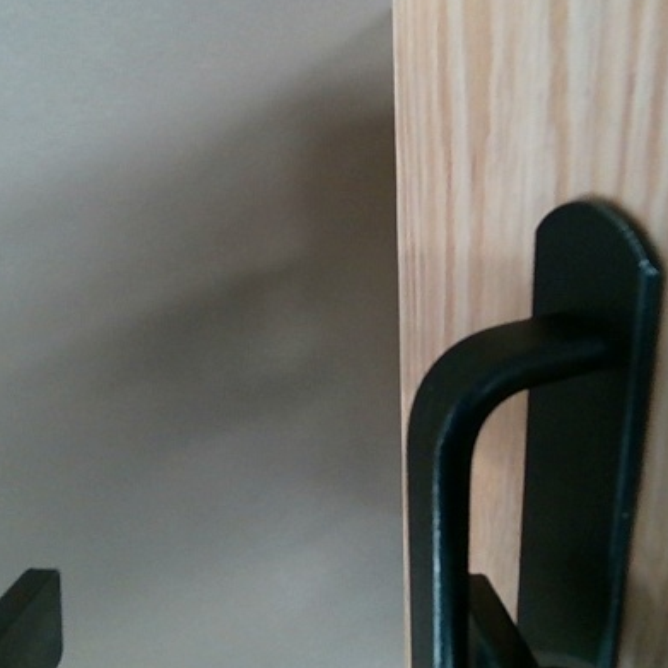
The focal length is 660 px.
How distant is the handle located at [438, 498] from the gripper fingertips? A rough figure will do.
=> About 6 centimeters.
